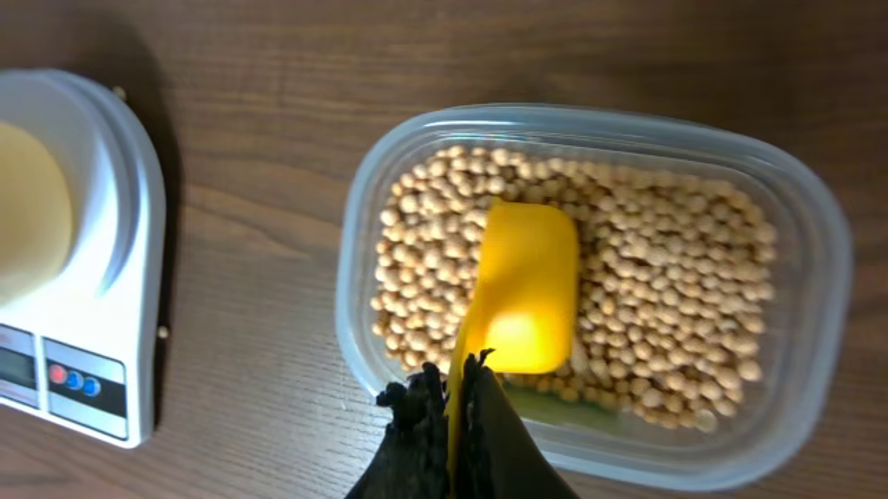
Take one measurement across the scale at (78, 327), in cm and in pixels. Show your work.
Real span ≈ 22.0 cm
Opposite edges: (82, 78), (82, 433)
Span in pixels = 433 - 78 = 355 px
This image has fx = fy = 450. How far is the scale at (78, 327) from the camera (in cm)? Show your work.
Depth = focal length × real span / span in pixels = 450 × 22.0 / 355 = 27.9 cm
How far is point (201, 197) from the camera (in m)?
0.268
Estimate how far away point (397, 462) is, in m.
0.064
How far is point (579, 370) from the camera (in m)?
0.169
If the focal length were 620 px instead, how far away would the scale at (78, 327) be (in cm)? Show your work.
Depth = focal length × real span / span in pixels = 620 × 22.0 / 355 = 38.4 cm
